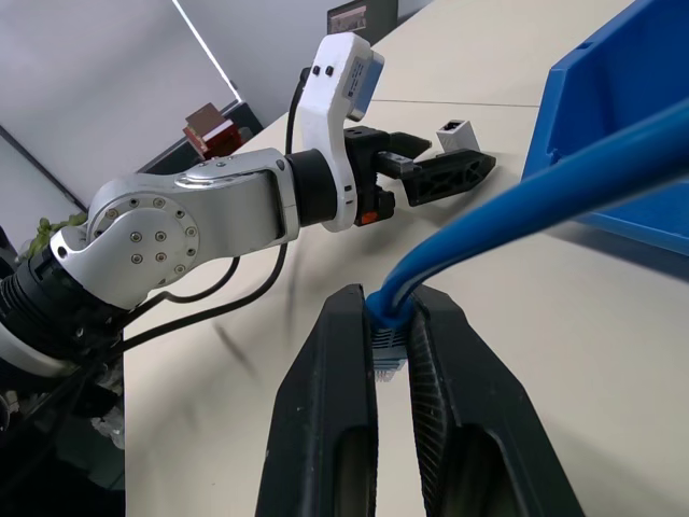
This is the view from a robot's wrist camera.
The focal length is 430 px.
Query: Need depth of the surface at (669, 29) from the camera. No need to be exact. Write numbers in words.
Result: One hundred ninety-nine millimetres.
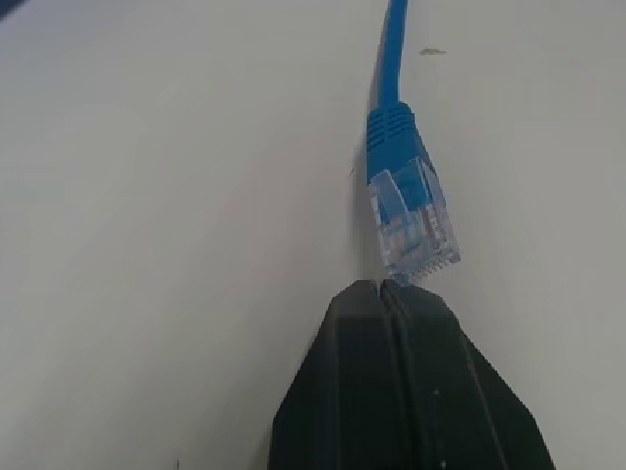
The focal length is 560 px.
Query: Need depth of the surface at (284, 208) from the camera. No need to be exact. Write numbers in words.
Result: One hundred twenty millimetres.
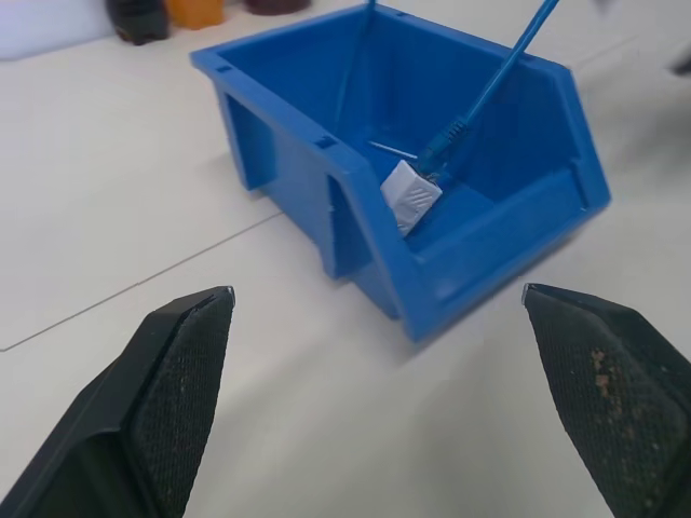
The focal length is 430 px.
Query: Need depth of the white coupler seen at (410, 198) from the camera. No need to be exact. Write numbers in words.
Result: Two hundred seven millimetres.
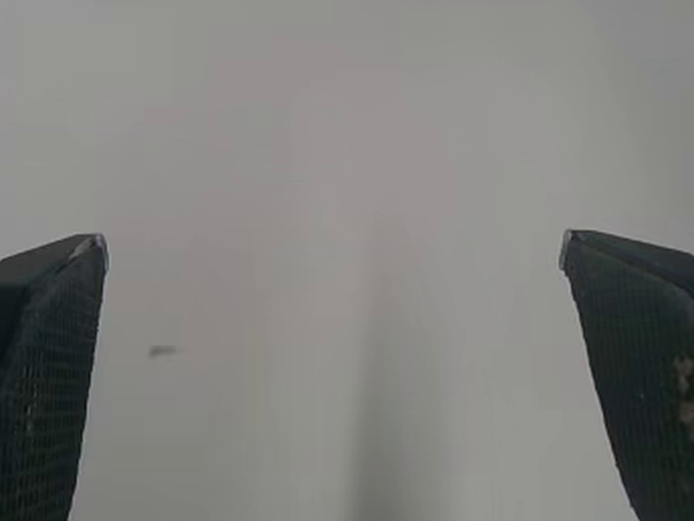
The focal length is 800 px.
Query: Need depth of the surface at (27, 423) from the camera. No need to be exact. Write numbers in words.
Result: Seventy-one millimetres.
